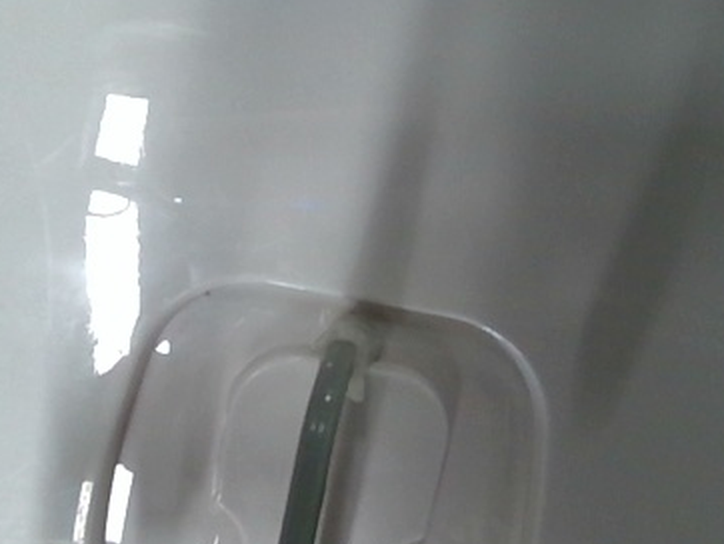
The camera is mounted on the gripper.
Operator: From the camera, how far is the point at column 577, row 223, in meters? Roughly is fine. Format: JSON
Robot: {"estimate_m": 0.20}
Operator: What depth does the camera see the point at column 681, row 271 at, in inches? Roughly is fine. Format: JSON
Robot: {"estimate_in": 8}
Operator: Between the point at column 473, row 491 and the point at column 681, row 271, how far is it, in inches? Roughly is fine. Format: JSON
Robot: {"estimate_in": 3}
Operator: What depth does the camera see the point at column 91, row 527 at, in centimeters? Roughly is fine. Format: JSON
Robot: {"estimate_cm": 20}
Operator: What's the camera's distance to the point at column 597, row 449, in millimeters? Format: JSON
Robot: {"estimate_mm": 202}
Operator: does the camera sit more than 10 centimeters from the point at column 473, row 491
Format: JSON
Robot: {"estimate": true}
